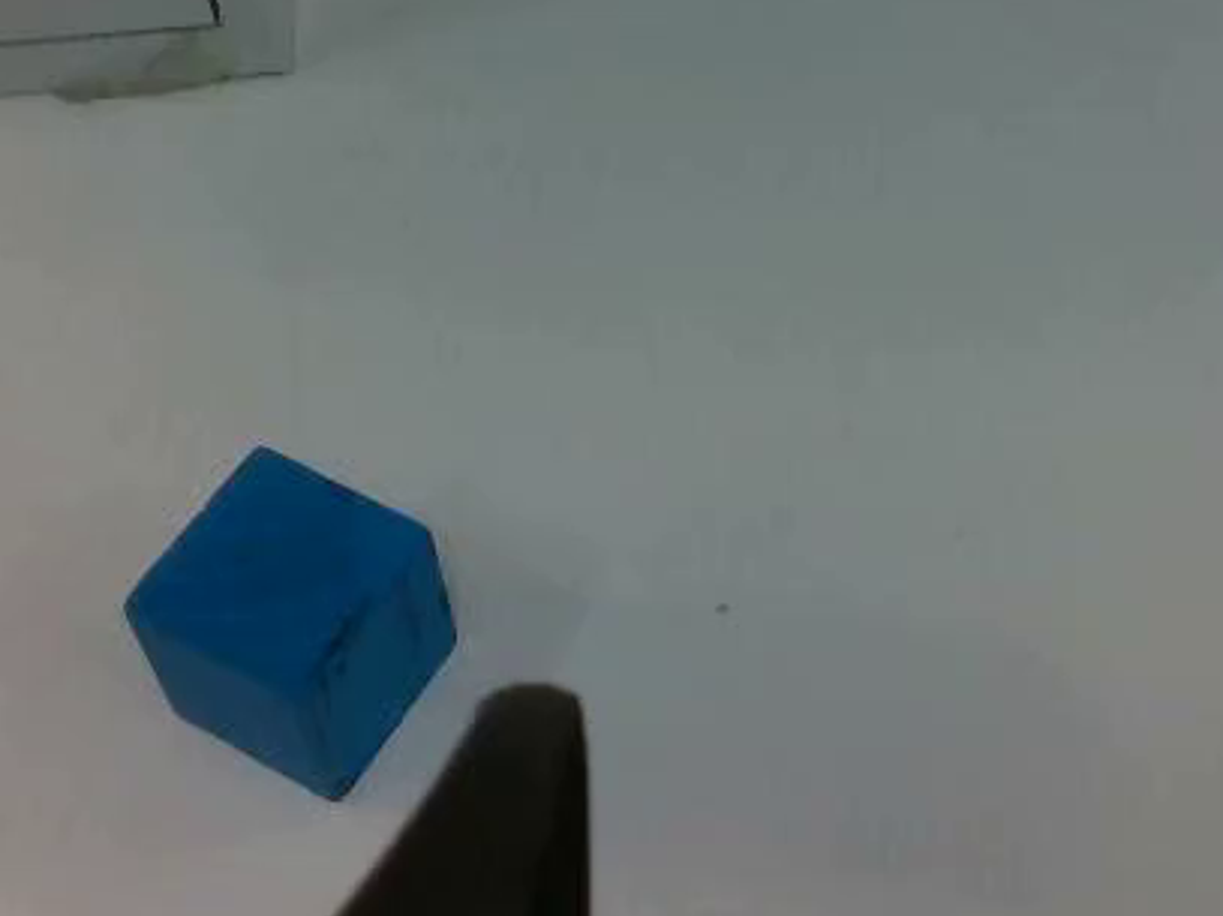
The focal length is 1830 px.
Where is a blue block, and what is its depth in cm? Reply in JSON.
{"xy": [295, 620], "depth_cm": 39.4}
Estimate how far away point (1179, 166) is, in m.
0.543
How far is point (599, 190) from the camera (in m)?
0.543
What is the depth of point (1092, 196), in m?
0.535
